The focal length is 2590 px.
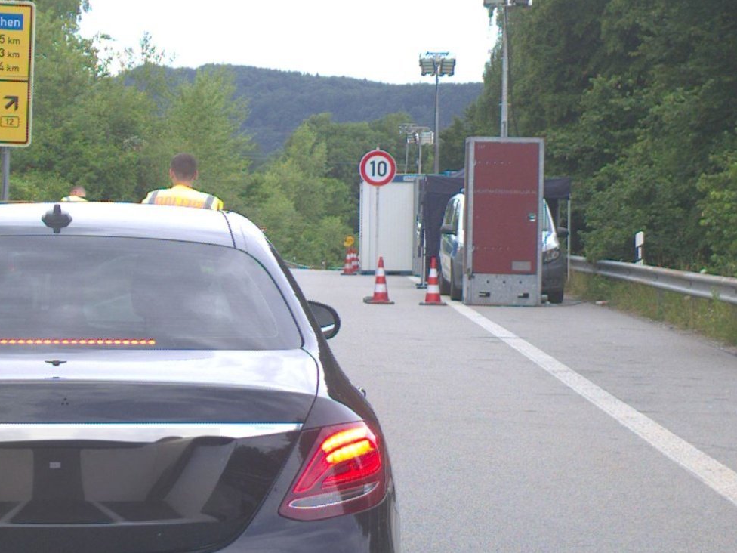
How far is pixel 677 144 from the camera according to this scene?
177 ft

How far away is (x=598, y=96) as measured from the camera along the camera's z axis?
6054 cm

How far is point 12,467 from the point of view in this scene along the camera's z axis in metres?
6.17

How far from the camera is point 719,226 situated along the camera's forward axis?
44.6 meters

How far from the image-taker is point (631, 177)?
187ft

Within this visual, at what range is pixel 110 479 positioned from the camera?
628 centimetres

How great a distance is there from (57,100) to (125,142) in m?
6.67

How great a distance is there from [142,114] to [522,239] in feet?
77.7

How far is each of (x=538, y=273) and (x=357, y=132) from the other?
12.2 feet

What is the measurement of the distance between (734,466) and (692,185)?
107 feet

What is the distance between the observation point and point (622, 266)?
4718cm

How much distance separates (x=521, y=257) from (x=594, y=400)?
21540 mm

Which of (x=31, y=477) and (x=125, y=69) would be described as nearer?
(x=31, y=477)

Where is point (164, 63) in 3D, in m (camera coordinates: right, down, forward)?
(-5.64, -5.84, 71.20)

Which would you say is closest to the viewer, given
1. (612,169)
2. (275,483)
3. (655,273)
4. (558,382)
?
(275,483)

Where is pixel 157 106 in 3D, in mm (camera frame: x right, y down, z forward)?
(-5192, -4162, 63523)

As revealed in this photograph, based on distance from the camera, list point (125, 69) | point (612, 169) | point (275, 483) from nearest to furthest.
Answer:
point (275, 483), point (612, 169), point (125, 69)

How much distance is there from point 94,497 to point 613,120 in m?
52.3

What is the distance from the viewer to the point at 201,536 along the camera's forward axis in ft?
20.2

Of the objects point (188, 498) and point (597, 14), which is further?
point (597, 14)

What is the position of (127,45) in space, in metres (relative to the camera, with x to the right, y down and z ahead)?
(-6.00, -5.71, 64.15)

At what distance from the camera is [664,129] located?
177ft

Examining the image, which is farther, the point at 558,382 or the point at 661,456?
the point at 558,382
